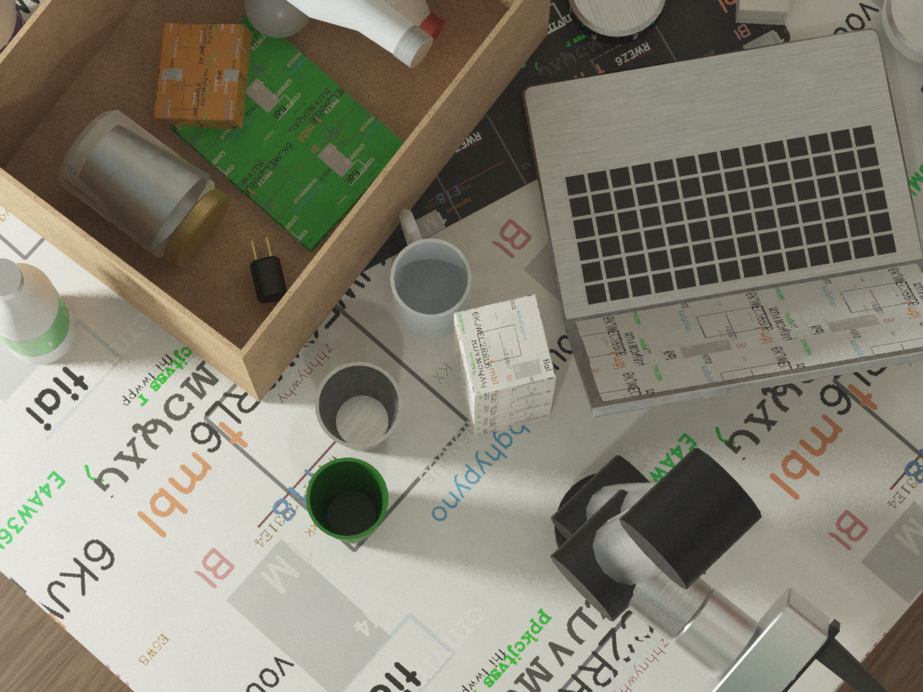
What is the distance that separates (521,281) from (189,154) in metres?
0.302

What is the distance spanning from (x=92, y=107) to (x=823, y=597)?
2.436ft

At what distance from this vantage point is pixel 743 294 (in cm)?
276.0

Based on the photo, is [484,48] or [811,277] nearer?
[484,48]

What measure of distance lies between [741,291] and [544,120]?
0.222 m

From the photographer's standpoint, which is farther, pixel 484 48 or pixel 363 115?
pixel 363 115

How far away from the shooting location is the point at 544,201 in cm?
278.6

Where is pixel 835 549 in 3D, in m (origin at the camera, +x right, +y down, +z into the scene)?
(0.311, 0.169, 2.750)

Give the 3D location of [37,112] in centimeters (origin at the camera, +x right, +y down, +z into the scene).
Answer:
(-35.7, -19.6, 277.8)

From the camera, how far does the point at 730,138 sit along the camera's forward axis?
2796 millimetres

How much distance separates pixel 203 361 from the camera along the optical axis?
2.778 m

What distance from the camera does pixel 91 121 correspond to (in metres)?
2.808

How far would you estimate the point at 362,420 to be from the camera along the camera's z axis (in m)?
2.765

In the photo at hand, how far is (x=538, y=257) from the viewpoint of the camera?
9.164 ft

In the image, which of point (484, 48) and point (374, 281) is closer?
point (484, 48)

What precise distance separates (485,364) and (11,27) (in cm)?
47.8

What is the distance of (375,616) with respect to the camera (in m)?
2.741
